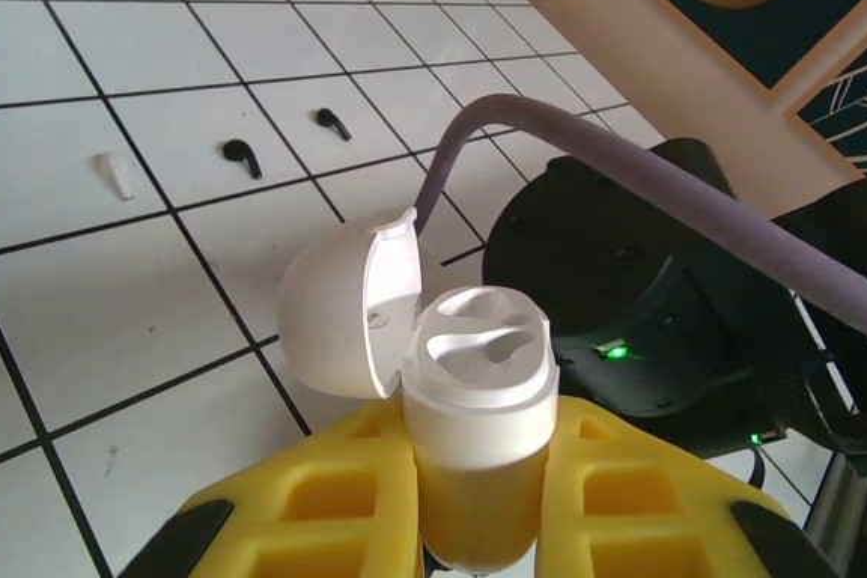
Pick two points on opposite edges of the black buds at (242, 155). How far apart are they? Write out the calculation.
True size: about 3.0 cm
Endpoints: (225, 143), (260, 168)
Size in the image = sqrt((260 - 225)^2 + (168 - 143)^2) = 43 px
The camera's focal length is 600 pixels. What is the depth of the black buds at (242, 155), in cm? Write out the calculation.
Distance = focal length * true size / size in the image = 600 * 3.0 / 43 = 41.9 cm
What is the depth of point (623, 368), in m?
0.15
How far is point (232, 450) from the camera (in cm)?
28.4
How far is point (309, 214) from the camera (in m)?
0.40
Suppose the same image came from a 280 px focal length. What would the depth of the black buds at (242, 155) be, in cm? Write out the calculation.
Distance = focal length * true size / size in the image = 280 * 3.0 / 43 = 19.5 cm
